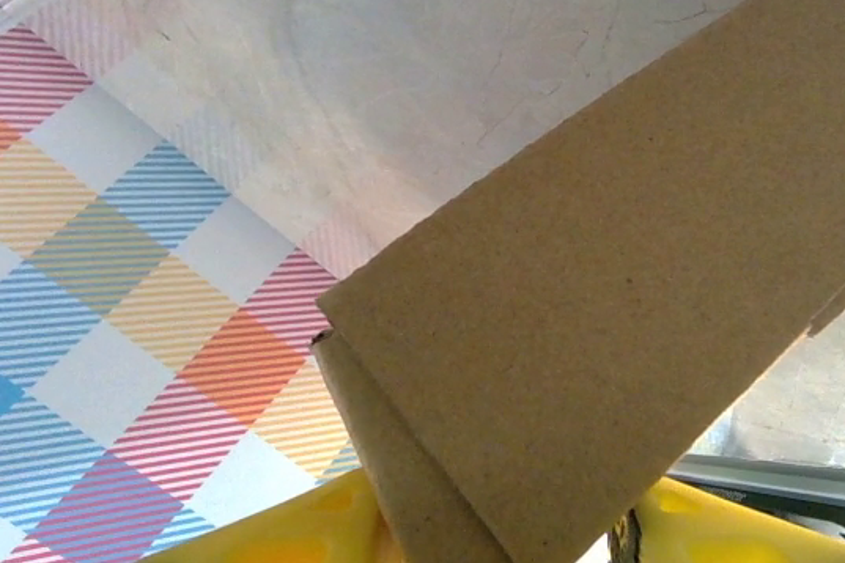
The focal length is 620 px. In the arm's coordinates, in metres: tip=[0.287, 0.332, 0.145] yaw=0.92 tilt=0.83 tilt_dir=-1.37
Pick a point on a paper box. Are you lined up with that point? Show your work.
Paper box: at (663, 283)
Where the gripper would land if lowered straight down: (826, 16)
Offset right in the image: about 0.004 m
Offset up in the image: about 0.022 m (as if seen from straight overhead; perspective puts the point's pixel below the landing spot)
Image right, in the arm's axes = (cos(yaw), sin(yaw)) = (cos(0.92), sin(0.92)) = (0.606, 0.796)
Image up, in the arm's axes = (-sin(yaw), cos(yaw)) = (-0.796, 0.606)
Move = offset right * image right + offset up * image up = 0.004 * (0.606, 0.796) + 0.022 * (-0.796, 0.606) = (-0.015, 0.017) m
Goal = tip + move = (0.287, 0.332) + (-0.015, 0.017) = (0.272, 0.349) m
Distance to move = sqrt((-0.015)^2 + 0.017^2) = 0.023 m
Lined up (within 0.02 m)? 0.023 >= 0.02, so no
